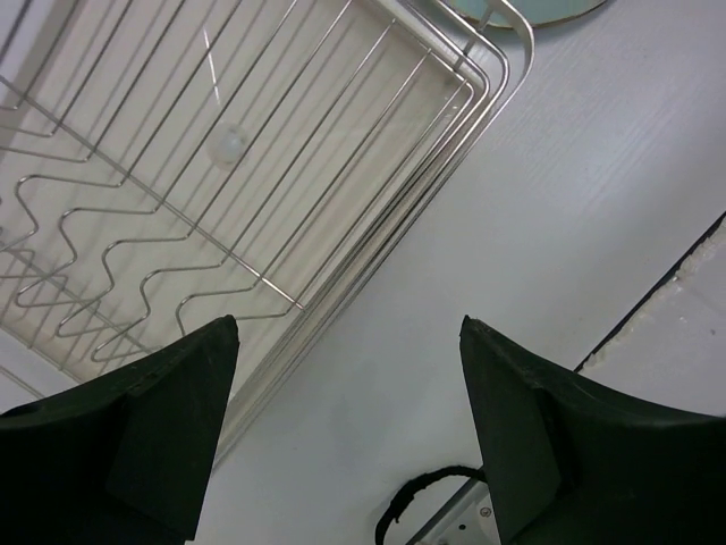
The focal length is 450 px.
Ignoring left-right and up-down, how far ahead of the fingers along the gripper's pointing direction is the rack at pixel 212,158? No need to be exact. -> 8 in
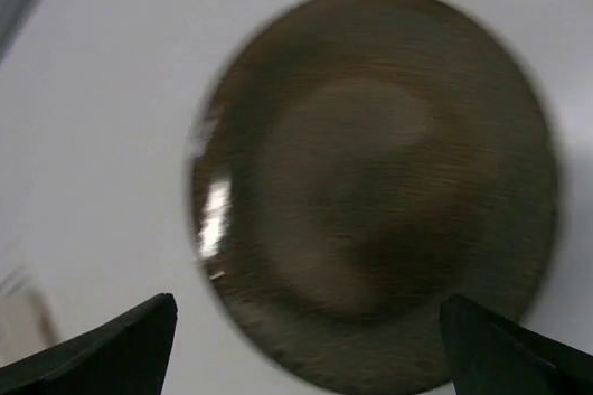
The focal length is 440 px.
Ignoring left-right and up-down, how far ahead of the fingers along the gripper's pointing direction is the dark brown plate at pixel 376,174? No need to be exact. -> 5 in
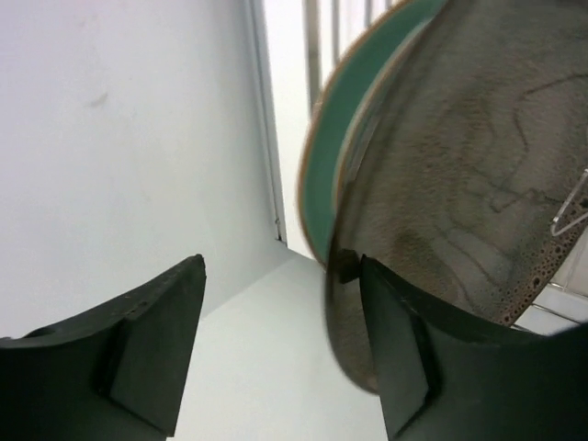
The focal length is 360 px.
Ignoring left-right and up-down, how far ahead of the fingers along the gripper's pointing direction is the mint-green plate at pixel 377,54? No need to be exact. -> 3 in
